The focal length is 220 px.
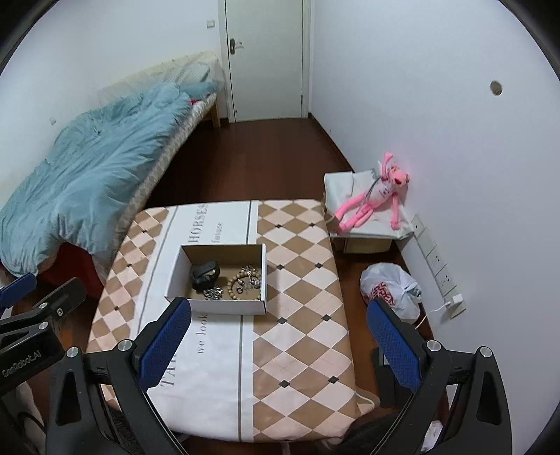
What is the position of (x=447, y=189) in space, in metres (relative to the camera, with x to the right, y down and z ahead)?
(0.576, -0.165, 0.556)

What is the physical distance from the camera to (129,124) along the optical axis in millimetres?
1032

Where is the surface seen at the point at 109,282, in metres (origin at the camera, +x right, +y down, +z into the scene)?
(-0.434, 0.114, 0.422)

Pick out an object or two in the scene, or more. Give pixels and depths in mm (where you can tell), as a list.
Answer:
- black watch (205, 272): 390 mm
- patterned tablecloth (301, 315): 387 mm
- pink plush toy (371, 200): 899 mm
- white plastic bag (392, 291): 675 mm
- wooden bead bracelet (235, 285)
- blue duvet (88, 165)

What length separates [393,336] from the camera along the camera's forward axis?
0.08 m

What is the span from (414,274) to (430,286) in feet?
0.39

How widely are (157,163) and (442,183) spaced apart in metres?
1.15

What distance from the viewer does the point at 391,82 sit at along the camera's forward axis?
2.269ft

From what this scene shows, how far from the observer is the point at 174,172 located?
1.55m

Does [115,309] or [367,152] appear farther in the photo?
[367,152]

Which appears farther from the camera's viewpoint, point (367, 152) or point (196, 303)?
point (367, 152)

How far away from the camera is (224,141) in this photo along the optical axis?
1878mm

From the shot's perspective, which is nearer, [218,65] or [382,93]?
[382,93]

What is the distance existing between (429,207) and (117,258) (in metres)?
1.05

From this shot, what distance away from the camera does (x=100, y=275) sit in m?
0.51

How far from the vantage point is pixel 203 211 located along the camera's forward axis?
0.58 metres

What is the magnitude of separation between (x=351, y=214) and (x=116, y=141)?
1179mm

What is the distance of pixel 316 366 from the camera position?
0.32 meters
